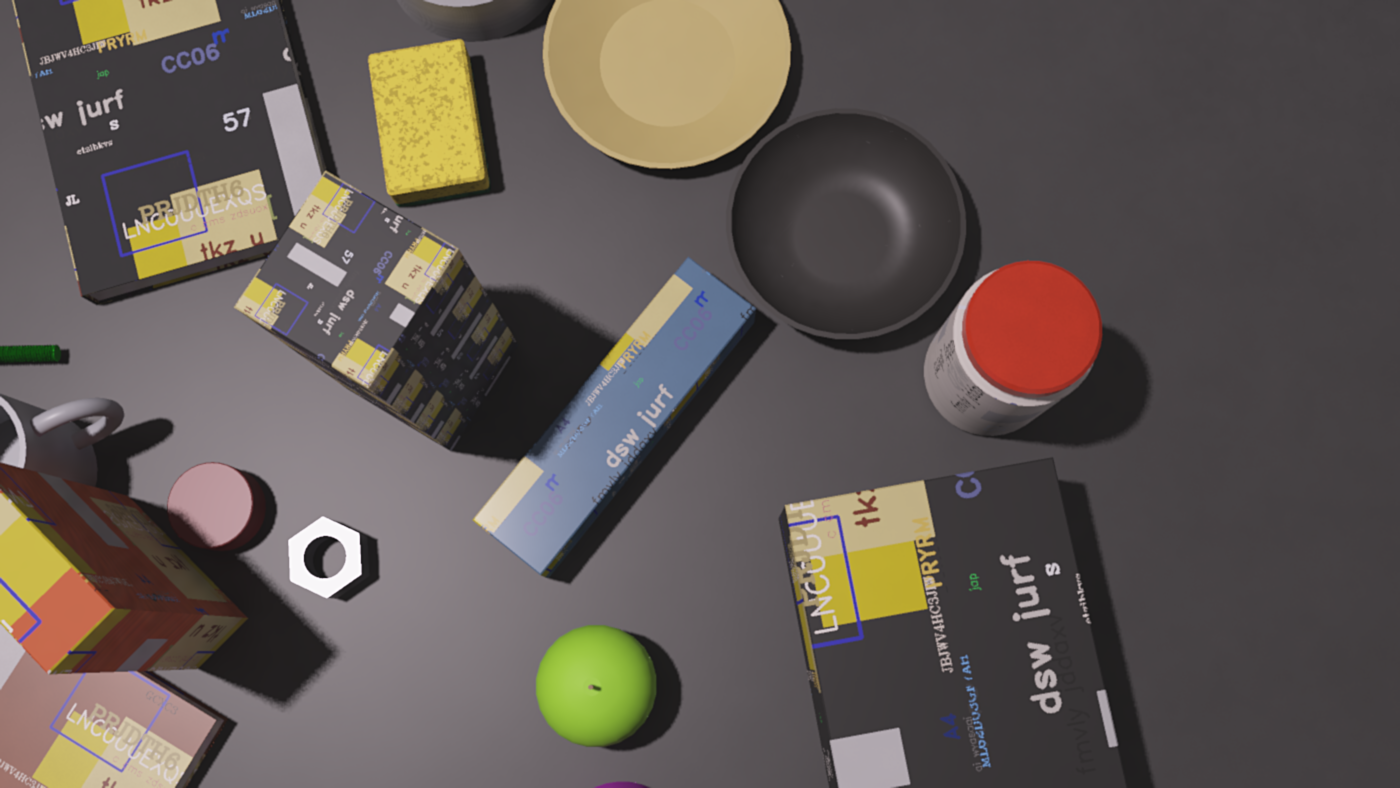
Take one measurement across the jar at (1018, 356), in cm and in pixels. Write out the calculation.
Real size ≈ 7.1 cm
Endpoints: (968, 290), (1053, 403)
Size in pixels = √((1053 − 968)² + (403 − 290)²) = 141 px
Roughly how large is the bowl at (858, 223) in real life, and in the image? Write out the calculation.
Real size ≈ 13.5 cm
Endpoints: (726, 223), (965, 223)
Size in pixels = 965 − 726 = 239 px
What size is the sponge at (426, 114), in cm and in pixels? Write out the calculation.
Real size ≈ 9.1 cm
Endpoints: (416, 47), (440, 200)
Size in pixels = √((440 − 416)² + (200 − 47)²) = 155 px
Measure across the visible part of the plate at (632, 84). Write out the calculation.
Real size ≈ 13.8 cm
Endpoints: (548, 84), (784, 84)
Size in pixels = 784 − 548 = 236 px
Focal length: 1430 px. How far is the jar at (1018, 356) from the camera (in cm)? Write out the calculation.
Depth = focal length × real size ÷ size in pixels = 1430 × 7.1 ÷ 141 = 72.0 cm
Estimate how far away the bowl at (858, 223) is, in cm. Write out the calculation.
Depth = focal length × real size ÷ size in pixels = 1430 × 13.5 ÷ 239 = 80.8 cm
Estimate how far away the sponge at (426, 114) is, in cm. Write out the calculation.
Depth = focal length × real size ÷ size in pixels = 1430 × 9.1 ÷ 155 = 84.0 cm
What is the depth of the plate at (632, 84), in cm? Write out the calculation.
Depth = focal length × real size ÷ size in pixels = 1430 × 13.8 ÷ 236 = 83.6 cm
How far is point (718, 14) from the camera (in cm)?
85.6
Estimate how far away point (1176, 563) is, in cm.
80.1
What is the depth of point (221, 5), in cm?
84.1
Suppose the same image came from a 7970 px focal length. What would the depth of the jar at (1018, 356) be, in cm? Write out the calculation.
Depth = focal length × real size ÷ size in pixels = 7970 × 7.1 ÷ 141 = 401.3 cm
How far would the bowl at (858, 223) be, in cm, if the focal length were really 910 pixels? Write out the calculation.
Depth = focal length × real size ÷ size in pixels = 910 × 13.5 ÷ 239 = 51.4 cm
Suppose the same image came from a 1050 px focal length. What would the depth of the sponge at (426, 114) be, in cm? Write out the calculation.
Depth = focal length × real size ÷ size in pixels = 1050 × 9.1 ÷ 155 = 61.6 cm
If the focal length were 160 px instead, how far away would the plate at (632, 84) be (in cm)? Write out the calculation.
Depth = focal length × real size ÷ size in pixels = 160 × 13.8 ÷ 236 = 9.4 cm
